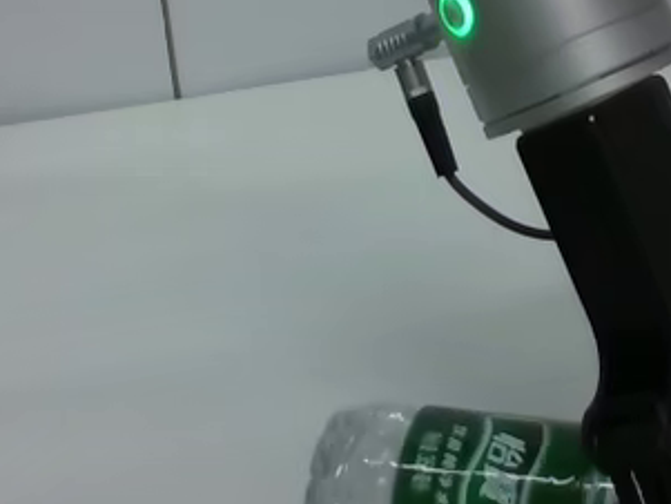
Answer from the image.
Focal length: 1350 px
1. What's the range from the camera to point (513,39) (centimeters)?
About 33.8 cm.
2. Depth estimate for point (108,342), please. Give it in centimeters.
About 60.8 cm.
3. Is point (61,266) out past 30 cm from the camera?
Yes.
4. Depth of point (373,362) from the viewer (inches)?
About 22.4 in.
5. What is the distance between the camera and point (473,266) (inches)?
About 25.5 in.
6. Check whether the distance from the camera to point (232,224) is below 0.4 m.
No.
